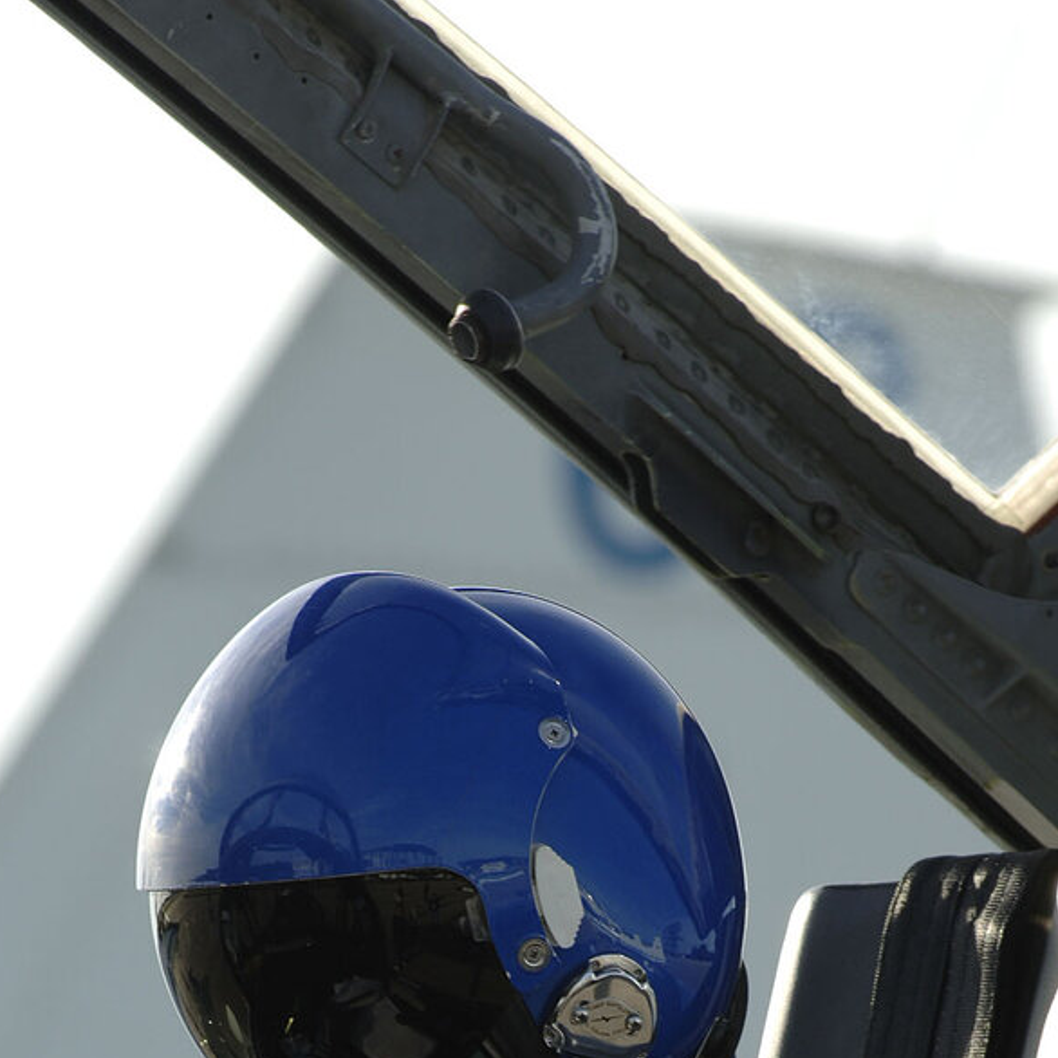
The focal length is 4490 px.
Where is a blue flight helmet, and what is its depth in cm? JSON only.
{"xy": [448, 862], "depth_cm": 204.5}
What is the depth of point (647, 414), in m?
2.56
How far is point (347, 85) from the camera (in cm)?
244.6
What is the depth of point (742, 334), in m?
2.57
